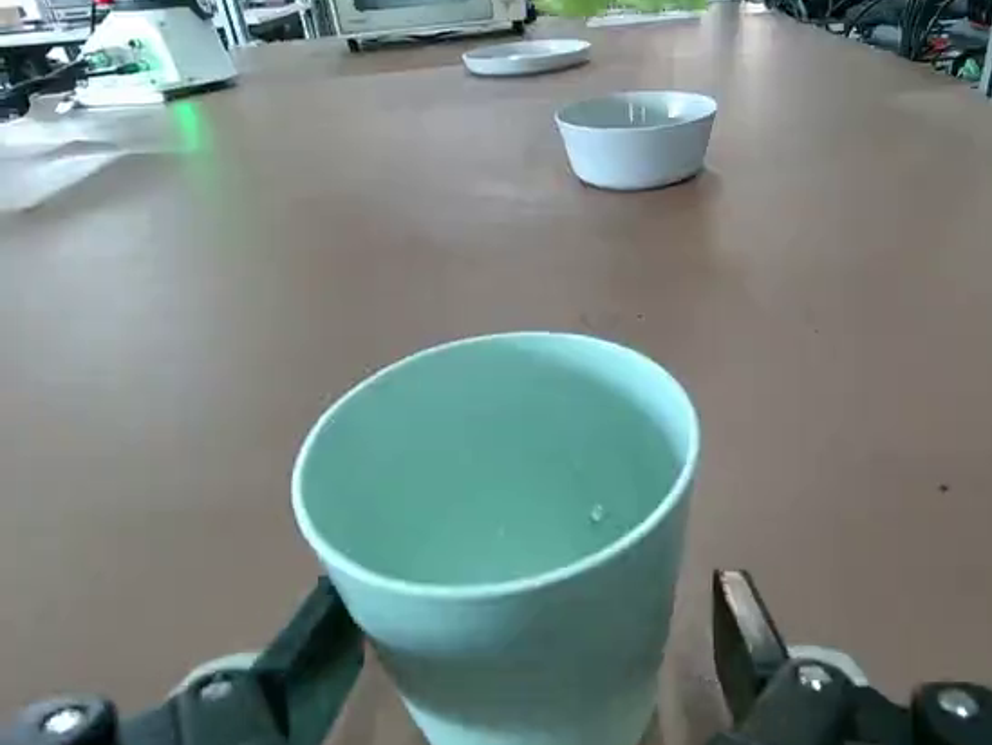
sideways move needed to align with the green cup at pixel [497, 518]?
=> 1.1 cm left
How far forward must the end effector still travel before its fingertips come level with the green cup at pixel [497, 518]?
=> 1.2 cm
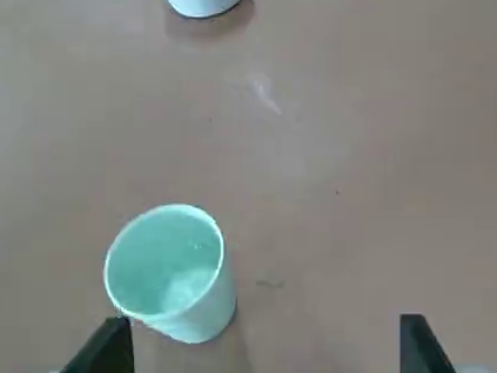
sideways move needed to align with the green cup at pixel [167, 274]?
=> 8.9 cm left
How far forward must the end effector still travel before its fingertips come level with the green cup at pixel [167, 274]?
=> 18.3 cm
